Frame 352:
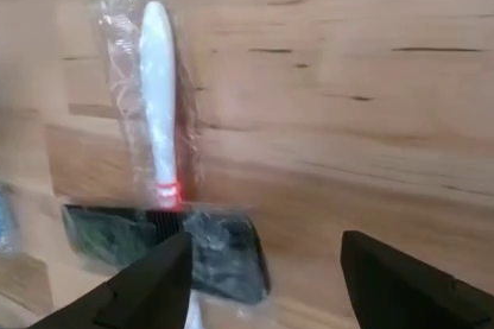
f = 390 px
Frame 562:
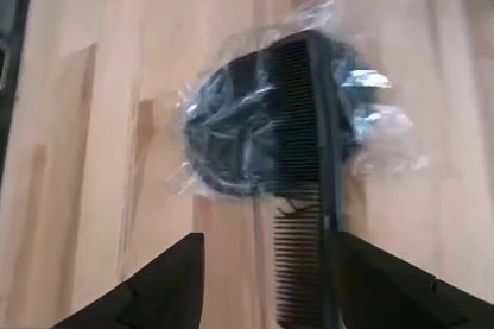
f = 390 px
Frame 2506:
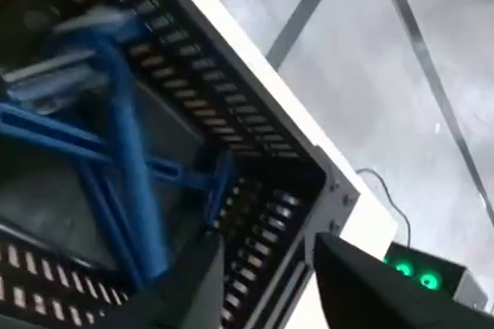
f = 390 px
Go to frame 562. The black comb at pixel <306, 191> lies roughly 5.7 cm from the fingertips.
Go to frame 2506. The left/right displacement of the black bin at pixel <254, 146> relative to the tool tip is 0.3 cm to the left.
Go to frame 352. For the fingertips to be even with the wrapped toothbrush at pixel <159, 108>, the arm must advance 3.7 cm.
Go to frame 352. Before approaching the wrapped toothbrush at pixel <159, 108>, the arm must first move 3.7 cm to the left and 3.2 cm up.
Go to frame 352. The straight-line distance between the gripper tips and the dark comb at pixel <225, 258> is 3.2 cm.
